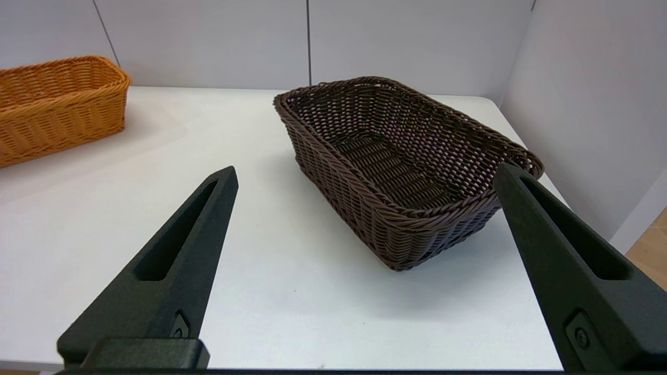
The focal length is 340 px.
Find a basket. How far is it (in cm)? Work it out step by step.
Location: (399, 159)
Edges: (331, 205), (443, 104)
Apparent size = sqrt((443 - 331)^2 + (205 - 104)^2) = 151 px
Physical size: about 19.0 cm
Depth = focal length * physical size / apparent size = 340 * 19.0 / 151 = 42.8 cm
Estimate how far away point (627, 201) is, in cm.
36.8
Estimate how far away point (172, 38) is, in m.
0.628
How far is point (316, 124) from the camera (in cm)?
48.0
